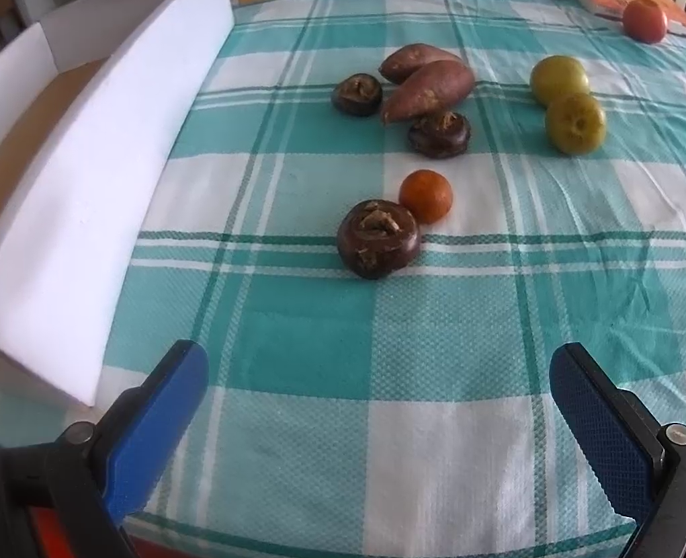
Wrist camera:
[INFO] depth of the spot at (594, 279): 21.0 cm
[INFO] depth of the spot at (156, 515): 16.8 cm
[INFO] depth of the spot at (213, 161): 30.1 cm
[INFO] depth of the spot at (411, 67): 29.7 cm
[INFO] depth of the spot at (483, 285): 21.8 cm
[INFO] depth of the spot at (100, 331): 21.6 cm
